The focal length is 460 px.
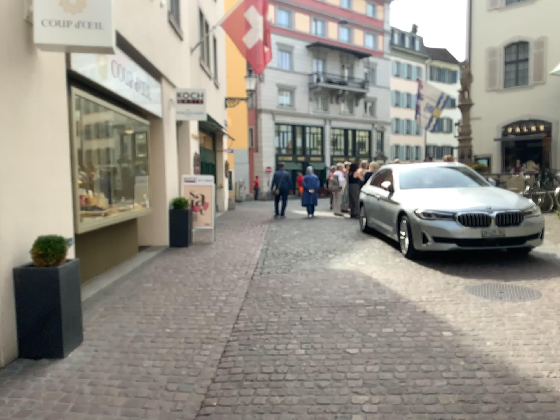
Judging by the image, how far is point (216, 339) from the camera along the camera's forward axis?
3.85 m

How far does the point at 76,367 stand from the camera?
10.8ft

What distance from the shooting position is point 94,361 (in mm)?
3424

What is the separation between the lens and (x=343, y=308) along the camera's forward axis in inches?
177

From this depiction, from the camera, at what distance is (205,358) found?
3.46m

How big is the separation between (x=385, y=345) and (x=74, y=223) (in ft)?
10.8

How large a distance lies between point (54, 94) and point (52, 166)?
0.65 m

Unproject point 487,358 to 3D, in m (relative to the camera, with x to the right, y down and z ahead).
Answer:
(1.45, 1.02, 3.16)

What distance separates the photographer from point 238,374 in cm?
318

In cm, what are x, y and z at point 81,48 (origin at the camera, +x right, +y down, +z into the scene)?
(-169, -141, 401)

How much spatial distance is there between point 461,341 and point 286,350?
133cm

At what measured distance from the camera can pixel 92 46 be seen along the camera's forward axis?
157 inches

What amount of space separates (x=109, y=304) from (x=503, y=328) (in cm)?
375

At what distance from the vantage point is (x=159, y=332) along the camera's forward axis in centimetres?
403

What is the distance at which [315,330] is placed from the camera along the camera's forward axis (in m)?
3.92

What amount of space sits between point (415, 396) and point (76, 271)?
2722 mm

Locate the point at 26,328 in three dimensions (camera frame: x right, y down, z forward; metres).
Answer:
(-1.87, 0.88, 3.46)
